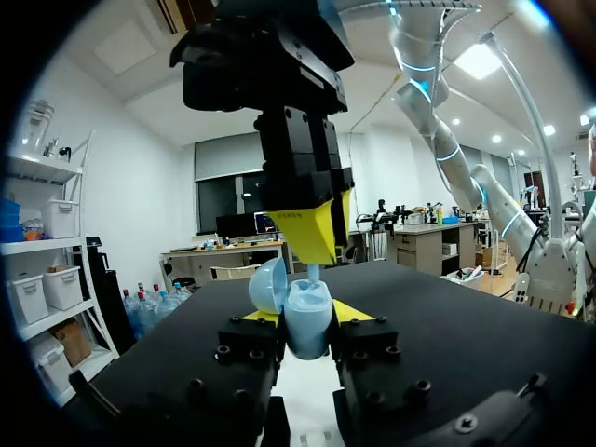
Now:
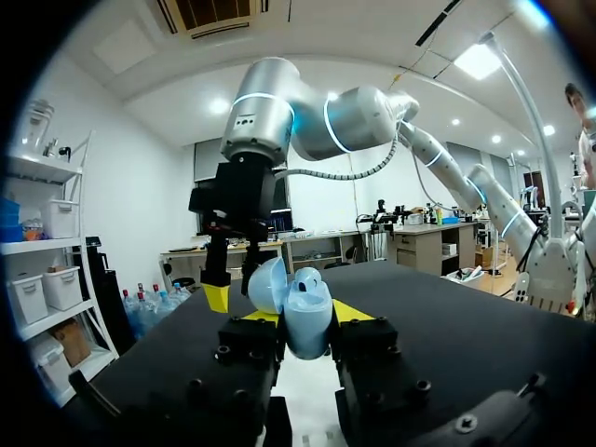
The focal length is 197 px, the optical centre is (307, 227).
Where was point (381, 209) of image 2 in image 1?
[381, 208]
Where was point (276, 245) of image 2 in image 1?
[276, 245]
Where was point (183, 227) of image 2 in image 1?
[183, 227]
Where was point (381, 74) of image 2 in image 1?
[381, 74]
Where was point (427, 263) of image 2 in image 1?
[428, 262]
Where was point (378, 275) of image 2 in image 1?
[378, 275]
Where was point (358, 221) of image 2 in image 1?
[358, 220]
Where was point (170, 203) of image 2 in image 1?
[170, 203]
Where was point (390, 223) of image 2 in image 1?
[390, 223]
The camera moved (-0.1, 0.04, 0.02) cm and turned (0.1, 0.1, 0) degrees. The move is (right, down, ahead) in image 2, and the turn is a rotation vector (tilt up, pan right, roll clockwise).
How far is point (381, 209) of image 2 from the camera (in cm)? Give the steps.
Same point in image 1: (381, 208)
Lens distortion: small
With the camera's turn undone = (381, 208) rotated by (-0.1, -0.1, 0) degrees = (381, 208)
Disparity in y = 208 - 209 = -1 px, too small to triangulate
Estimated depth ≈ 226.2 cm
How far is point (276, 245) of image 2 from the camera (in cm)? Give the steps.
Same point in image 1: (276, 245)
Lens distortion: small
With the camera's turn undone = (276, 245) rotated by (-0.1, -0.1, 0) degrees = (276, 245)
Disparity in x = 276 - 276 = 0 px, too small to triangulate
Estimated depth ≈ 227.4 cm
